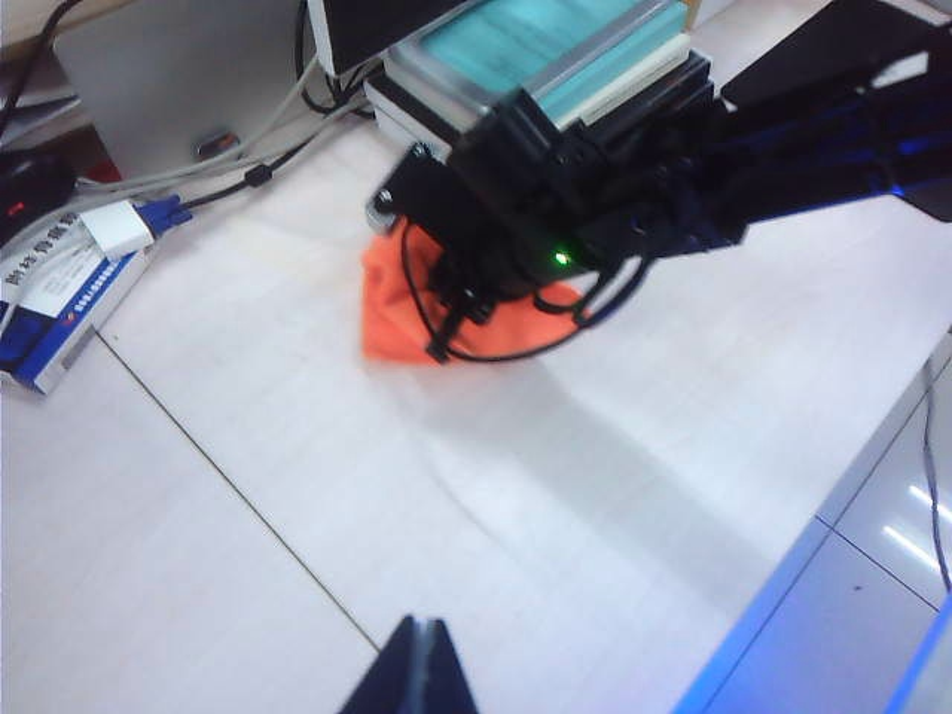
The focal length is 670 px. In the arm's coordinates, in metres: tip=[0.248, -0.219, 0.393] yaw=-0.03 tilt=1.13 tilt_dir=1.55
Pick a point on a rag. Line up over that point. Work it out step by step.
Rag: at (391, 305)
Spot straight below the gripper: below the picture
Error right in the picture ~ -0.071 m
Error up in the picture ~ 0.301 m
Picture right, in the arm's axes = (cos(yaw), sin(yaw)) = (cos(-0.03), sin(-0.03)) = (1.000, -0.030)
Picture up, in the arm's axes = (-sin(yaw), cos(yaw)) = (0.030, 1.000)
Move = error right * picture right + error up * picture up = -0.071 * (1.000, -0.030) + 0.301 * (0.030, 1.000) = (-0.062, 0.303) m
Target = tip + move = (0.248, -0.219) + (-0.062, 0.303) = (0.186, 0.084) m
Length of the move = sqrt((-0.062)**2 + 0.303**2) = 0.309 m
Lined up already (within 0.02 m)? 0.309 >= 0.02, so no
